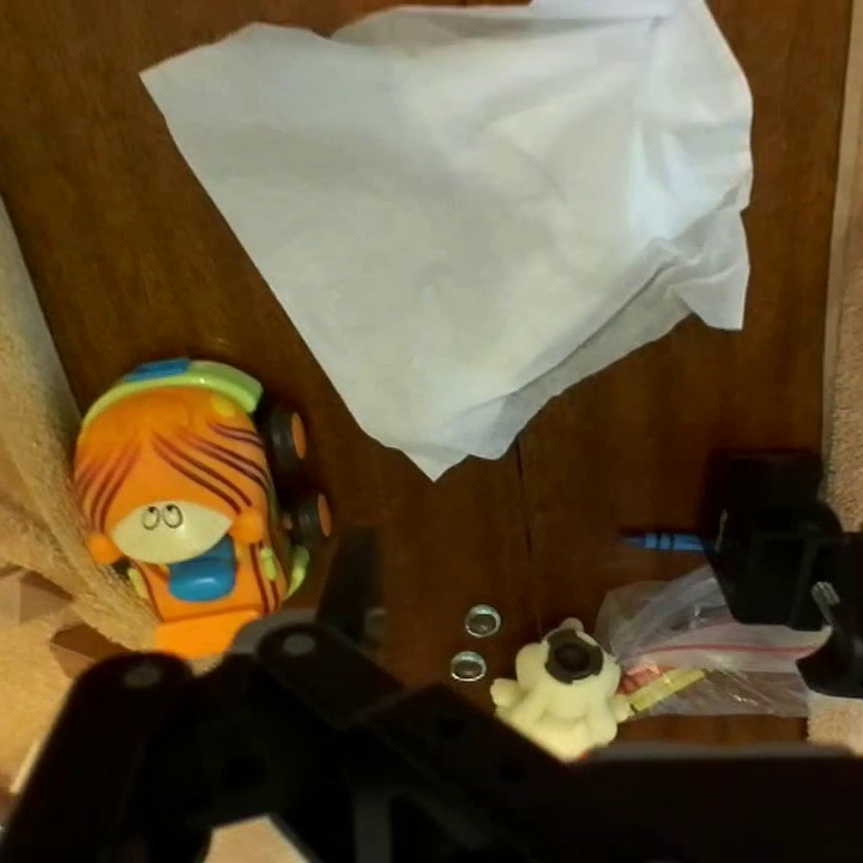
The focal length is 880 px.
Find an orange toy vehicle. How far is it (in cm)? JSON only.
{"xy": [193, 529], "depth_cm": 34.3}
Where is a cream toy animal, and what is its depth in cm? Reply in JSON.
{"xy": [561, 705], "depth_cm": 41.9}
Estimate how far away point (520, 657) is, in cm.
43.2
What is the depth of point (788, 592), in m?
0.36
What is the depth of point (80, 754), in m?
0.09
